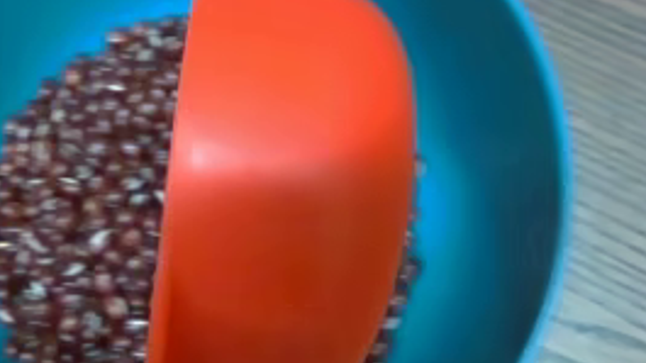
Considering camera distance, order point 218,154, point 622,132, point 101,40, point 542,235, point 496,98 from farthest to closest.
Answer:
1. point 622,132
2. point 101,40
3. point 496,98
4. point 542,235
5. point 218,154

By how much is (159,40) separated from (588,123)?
14.3 centimetres

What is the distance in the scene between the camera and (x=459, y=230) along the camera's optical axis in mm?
222

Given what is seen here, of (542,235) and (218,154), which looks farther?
(542,235)

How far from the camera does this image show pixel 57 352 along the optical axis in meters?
0.211

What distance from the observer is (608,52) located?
0.287 meters

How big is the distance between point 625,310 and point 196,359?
199mm

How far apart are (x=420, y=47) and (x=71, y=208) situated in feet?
0.338

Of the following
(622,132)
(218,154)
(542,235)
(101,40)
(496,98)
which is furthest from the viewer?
(622,132)

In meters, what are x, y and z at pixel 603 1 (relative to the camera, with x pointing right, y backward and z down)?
(0.090, -0.291, -0.058)

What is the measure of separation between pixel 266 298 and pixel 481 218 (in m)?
0.118

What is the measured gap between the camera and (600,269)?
27.1 cm

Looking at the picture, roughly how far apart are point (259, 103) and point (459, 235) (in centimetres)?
13.0

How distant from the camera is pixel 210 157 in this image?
0.321 ft

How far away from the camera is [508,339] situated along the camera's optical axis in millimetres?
176

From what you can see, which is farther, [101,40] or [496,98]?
[101,40]

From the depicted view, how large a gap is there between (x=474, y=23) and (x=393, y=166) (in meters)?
0.092

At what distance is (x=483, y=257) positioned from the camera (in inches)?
8.12

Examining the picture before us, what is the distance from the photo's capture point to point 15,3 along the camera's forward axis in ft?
0.686

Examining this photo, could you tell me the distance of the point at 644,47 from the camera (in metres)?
0.287

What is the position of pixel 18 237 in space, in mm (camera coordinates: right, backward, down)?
(-87, -215, 15)

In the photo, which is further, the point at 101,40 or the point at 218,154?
the point at 101,40

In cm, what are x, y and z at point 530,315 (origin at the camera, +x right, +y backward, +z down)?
(4.2, -17.1, 2.8)
